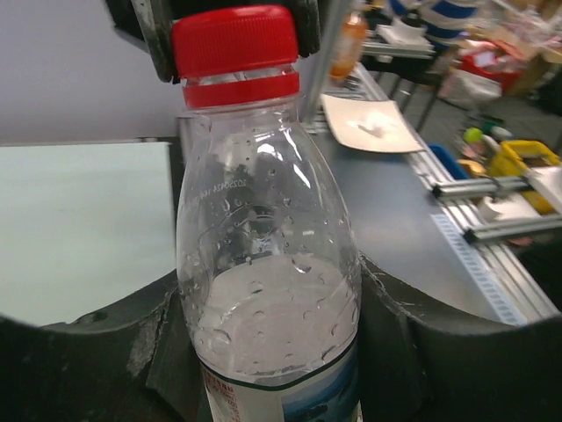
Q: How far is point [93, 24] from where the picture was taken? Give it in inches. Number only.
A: 22.8
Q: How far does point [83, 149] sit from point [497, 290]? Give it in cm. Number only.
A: 81.3
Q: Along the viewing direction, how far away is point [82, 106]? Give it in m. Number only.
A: 0.676
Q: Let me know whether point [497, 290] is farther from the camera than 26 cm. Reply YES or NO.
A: YES
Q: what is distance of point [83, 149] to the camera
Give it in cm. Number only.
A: 65.2
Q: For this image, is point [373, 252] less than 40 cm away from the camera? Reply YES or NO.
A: NO
